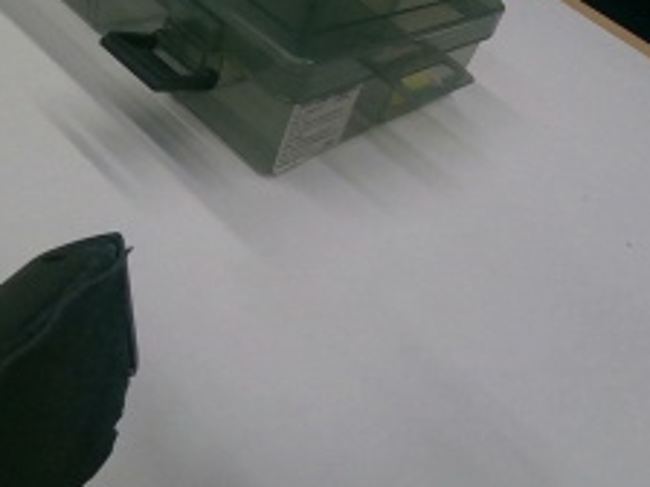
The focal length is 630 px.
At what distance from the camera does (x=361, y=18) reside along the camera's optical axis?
22.9cm

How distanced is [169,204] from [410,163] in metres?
0.097

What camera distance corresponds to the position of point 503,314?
7.89 inches

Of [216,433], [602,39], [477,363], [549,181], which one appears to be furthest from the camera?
[602,39]

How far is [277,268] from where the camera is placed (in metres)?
0.186

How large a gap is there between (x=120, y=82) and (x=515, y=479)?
0.590 feet

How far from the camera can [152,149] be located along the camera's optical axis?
0.672ft

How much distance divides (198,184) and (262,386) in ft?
0.241

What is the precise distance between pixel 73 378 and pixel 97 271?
13 millimetres

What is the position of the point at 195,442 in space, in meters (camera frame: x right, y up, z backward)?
(-0.028, -0.044, -0.144)

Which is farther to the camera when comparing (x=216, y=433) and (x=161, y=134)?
(x=161, y=134)

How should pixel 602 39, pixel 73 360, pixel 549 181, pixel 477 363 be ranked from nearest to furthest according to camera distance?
pixel 73 360
pixel 477 363
pixel 549 181
pixel 602 39

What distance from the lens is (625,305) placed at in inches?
8.74

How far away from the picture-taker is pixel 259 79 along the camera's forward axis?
18.8 centimetres

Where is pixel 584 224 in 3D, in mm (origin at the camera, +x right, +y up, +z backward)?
(105, 8, -250)

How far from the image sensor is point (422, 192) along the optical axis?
0.233m

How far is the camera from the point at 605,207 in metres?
0.264

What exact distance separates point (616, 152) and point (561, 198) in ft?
0.225

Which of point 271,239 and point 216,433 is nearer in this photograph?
point 216,433

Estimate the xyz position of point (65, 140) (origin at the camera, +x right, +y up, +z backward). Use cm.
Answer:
(-7.9, 3.2, -19.6)

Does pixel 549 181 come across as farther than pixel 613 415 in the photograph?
Yes

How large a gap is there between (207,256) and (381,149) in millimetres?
92

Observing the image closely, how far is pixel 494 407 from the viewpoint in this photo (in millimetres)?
175
